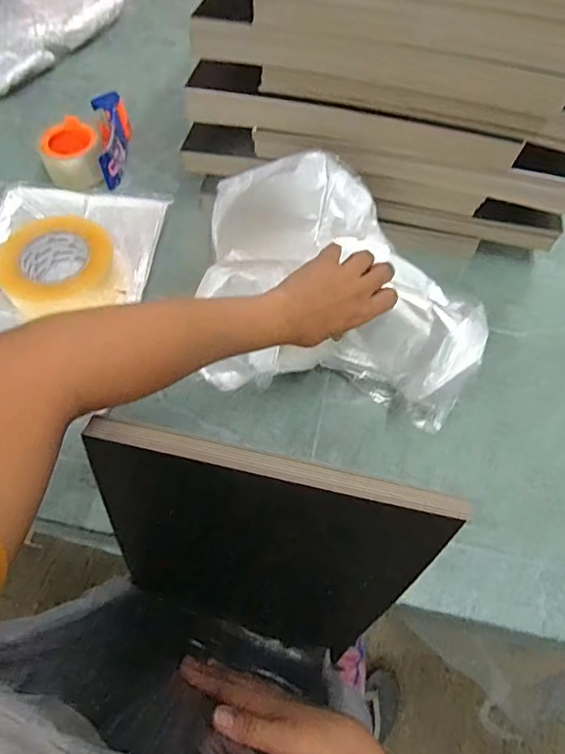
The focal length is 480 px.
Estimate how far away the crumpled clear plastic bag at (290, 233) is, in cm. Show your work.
Edges: (202, 370), (478, 368)
Actual size ≈ 31.1 cm
Apparent size = √((478 - 202)² + (370 - 368)²) = 276 px
Depth = focal length · actual size / apparent size = 480 · 31.1 / 276 = 54.1 cm
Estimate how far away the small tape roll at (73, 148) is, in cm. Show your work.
Edges: (70, 115), (70, 190)
Actual size ≈ 10.7 cm
Apparent size = 190 - 115 = 75 px
Depth = focal length · actual size / apparent size = 480 · 10.7 / 75 = 68.5 cm
